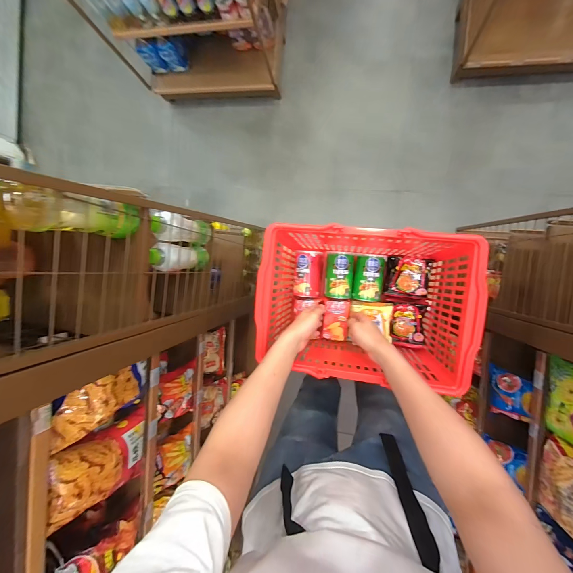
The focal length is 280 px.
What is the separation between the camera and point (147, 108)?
4.994 feet

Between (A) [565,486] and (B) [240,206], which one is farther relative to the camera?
(B) [240,206]

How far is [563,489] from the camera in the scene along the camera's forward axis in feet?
1.93

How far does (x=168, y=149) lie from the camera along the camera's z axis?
1.55 m

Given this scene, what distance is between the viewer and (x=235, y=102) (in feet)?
4.82

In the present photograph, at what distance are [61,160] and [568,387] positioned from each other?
2.45 m

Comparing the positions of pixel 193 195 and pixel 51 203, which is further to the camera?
pixel 193 195

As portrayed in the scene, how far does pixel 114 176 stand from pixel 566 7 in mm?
2106

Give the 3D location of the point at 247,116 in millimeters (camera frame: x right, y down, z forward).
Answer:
(-206, -888, 1462)

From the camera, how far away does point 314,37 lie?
4.612 feet

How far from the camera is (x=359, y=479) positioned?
1.650ft

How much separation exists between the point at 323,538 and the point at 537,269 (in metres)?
0.70

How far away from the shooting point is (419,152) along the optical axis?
1.29 metres

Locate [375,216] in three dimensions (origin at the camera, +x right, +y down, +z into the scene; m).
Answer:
(0.439, -0.344, 1.373)

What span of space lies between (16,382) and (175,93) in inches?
60.93

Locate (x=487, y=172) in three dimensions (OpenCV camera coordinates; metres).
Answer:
(0.849, -0.480, 1.182)

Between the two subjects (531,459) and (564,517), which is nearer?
(564,517)

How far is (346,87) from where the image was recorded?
1.38 meters

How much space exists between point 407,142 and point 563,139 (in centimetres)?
64.8

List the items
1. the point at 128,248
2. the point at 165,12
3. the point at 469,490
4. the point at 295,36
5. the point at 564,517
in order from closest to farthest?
the point at 469,490 → the point at 128,248 → the point at 564,517 → the point at 165,12 → the point at 295,36

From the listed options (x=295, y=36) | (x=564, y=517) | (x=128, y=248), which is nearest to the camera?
(x=128, y=248)

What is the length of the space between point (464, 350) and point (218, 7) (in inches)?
53.81

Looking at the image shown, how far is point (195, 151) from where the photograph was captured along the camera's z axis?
4.971 feet
